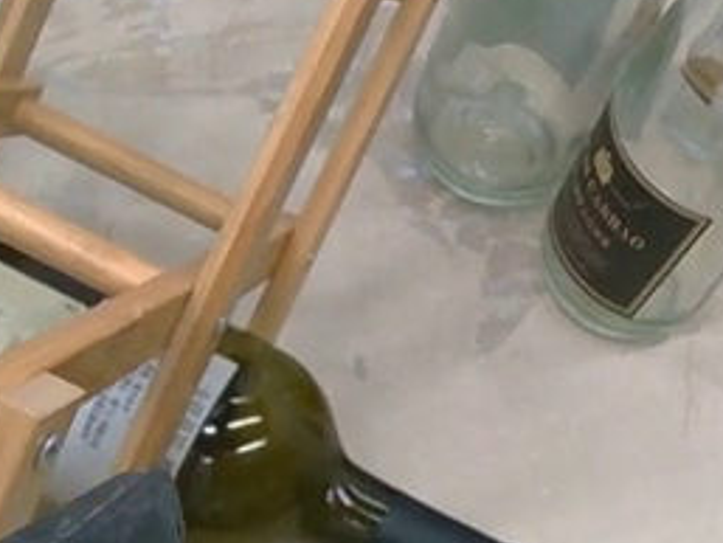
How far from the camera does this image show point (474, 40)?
0.50 metres

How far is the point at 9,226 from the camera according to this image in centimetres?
33.6

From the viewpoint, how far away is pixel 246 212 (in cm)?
31.9

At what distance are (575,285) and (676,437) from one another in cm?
8.2

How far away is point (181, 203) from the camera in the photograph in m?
0.44

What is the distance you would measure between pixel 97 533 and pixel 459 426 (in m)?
0.39

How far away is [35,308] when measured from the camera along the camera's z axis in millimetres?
375

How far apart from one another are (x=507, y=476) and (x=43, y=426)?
0.30 metres

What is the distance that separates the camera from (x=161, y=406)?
33.3cm

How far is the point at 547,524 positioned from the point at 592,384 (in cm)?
7.0

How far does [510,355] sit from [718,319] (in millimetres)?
108

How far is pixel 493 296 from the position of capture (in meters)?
0.54

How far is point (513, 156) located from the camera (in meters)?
0.53

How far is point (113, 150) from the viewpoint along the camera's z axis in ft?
1.44

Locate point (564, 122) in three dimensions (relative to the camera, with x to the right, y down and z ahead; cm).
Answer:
(8.7, -6.3, 51.4)

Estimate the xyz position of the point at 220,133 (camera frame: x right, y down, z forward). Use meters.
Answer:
(-0.061, -0.062, 0.563)

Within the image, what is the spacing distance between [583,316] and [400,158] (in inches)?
4.58

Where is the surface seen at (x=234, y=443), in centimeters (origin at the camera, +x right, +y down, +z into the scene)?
(-3.7, 5.2, 37.2)
